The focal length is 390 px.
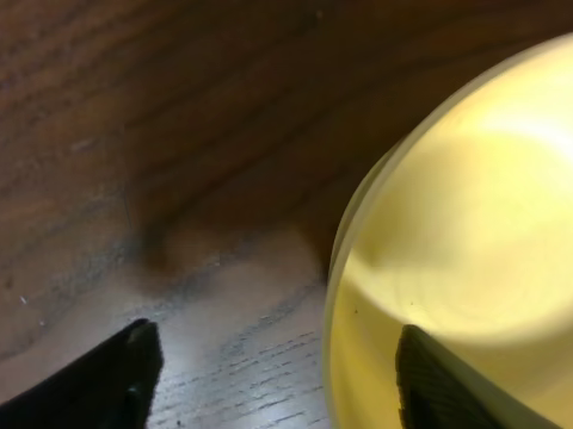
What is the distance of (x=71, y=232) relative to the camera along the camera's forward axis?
4.40 inches

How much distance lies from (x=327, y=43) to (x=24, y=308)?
0.120m

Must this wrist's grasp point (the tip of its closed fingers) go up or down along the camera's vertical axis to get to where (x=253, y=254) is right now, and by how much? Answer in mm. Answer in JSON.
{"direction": "up", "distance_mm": 22}

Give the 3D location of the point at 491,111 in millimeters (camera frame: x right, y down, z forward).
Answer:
(57, -29, 109)

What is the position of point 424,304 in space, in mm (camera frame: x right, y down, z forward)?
(42, 27, 120)

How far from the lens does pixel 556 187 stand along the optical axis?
11.7 centimetres

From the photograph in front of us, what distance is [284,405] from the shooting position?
128 mm

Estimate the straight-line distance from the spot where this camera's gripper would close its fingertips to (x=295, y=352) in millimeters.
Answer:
33

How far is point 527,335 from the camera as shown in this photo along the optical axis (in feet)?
0.405

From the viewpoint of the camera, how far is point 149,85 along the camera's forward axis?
107 mm

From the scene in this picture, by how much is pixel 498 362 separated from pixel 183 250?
10.4 centimetres

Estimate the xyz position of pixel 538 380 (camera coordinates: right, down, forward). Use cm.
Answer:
(7.8, 5.1, 12.2)

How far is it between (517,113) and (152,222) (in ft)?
0.356

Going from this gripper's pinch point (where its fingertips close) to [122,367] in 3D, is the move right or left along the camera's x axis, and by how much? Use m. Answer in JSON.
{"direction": "left", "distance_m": 0.028}

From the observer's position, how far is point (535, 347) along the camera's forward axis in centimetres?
12.3

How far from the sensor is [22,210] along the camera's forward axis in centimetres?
10.9

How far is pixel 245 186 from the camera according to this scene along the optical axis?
0.377 ft

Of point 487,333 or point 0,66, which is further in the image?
point 487,333

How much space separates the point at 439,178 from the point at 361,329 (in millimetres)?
50

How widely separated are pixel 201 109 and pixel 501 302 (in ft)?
0.356

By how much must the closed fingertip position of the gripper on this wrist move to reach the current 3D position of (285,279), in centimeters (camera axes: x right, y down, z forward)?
(0.3, -1.4, 2.6)

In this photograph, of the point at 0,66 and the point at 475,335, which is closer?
the point at 0,66

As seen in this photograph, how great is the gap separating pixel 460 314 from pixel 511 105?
0.206ft

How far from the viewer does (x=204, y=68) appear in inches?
4.25
